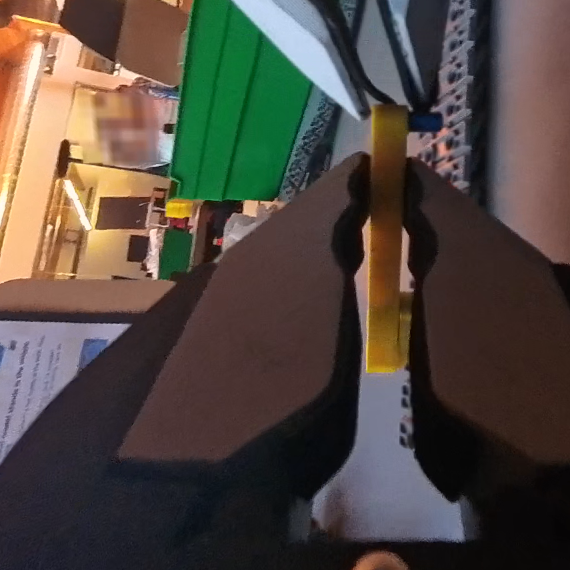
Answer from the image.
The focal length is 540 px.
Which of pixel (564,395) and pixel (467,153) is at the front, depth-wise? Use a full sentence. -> Of pixel (564,395) and pixel (467,153), the camera is closer to pixel (564,395).
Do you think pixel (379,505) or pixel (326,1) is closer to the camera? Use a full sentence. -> Between pixel (379,505) and pixel (326,1), the one that comes first in depth is pixel (326,1).
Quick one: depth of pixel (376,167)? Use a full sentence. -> In this image, the depth of pixel (376,167) is roughly 120 mm.
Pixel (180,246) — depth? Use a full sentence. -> The picture puts pixel (180,246) at a depth of 2195 mm.
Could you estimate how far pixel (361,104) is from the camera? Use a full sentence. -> The camera sees pixel (361,104) at a depth of 115 mm.
